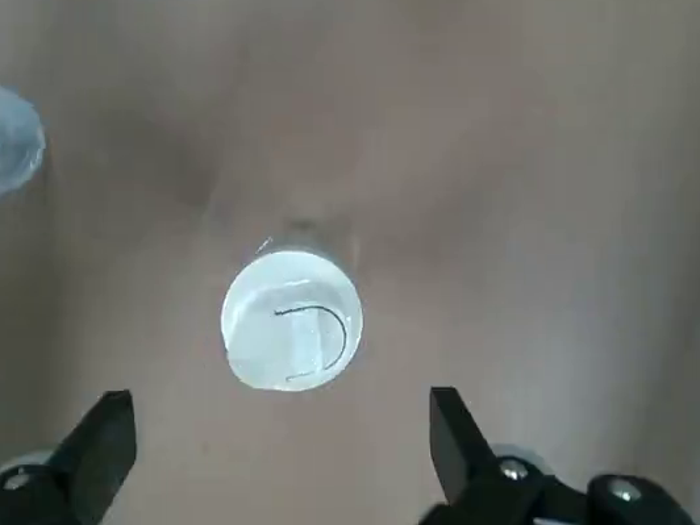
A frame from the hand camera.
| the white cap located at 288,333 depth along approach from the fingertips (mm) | 26 |
